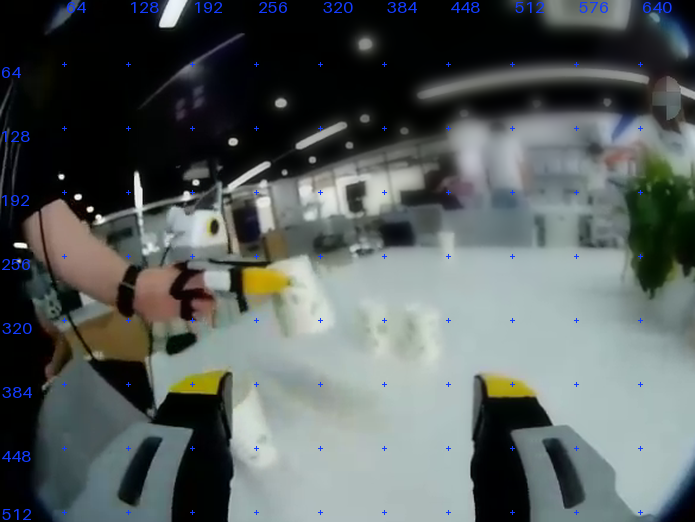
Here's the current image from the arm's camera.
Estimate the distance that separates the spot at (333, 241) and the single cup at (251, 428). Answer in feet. 18.8ft
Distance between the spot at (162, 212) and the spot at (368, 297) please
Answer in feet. 20.5ft
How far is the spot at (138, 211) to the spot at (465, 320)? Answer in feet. 21.8ft
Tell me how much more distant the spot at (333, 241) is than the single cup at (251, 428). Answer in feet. 18.7ft
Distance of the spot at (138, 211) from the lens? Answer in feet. 14.3ft
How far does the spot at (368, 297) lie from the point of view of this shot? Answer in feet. 2.2ft
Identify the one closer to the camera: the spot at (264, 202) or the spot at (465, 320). the spot at (465, 320)
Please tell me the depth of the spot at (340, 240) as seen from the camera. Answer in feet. 19.5ft
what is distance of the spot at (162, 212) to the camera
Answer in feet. 15.8ft
